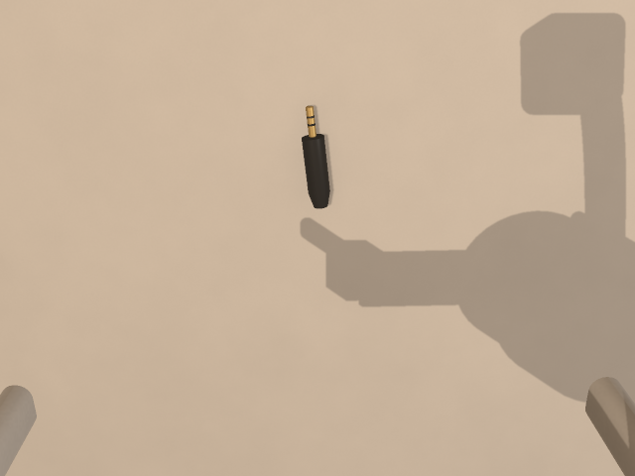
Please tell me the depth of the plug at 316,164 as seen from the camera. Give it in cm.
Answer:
30.0 cm
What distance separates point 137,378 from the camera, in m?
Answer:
0.354 m
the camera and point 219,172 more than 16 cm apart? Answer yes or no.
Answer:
Yes
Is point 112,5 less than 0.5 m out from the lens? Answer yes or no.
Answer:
Yes
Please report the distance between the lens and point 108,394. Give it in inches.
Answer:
14.1 in
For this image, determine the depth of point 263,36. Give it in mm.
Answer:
287 mm
